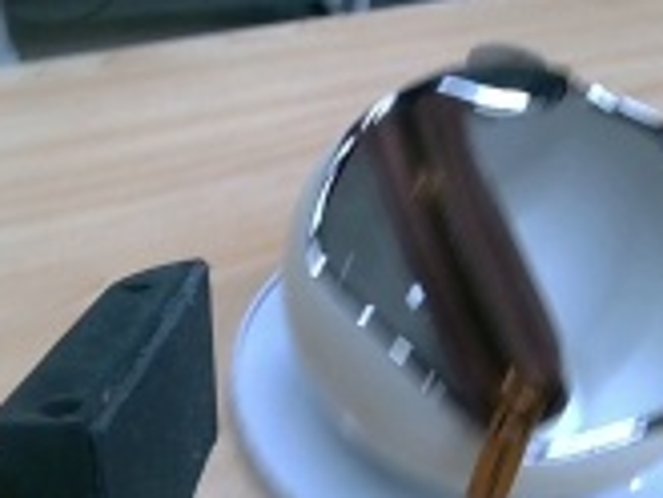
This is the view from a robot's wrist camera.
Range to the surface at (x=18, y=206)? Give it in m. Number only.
0.375

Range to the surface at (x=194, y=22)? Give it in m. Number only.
1.925

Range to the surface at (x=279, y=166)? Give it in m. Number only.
0.415

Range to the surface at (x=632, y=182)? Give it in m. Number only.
0.280

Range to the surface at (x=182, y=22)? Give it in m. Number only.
1.919

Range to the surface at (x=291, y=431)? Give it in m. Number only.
0.278

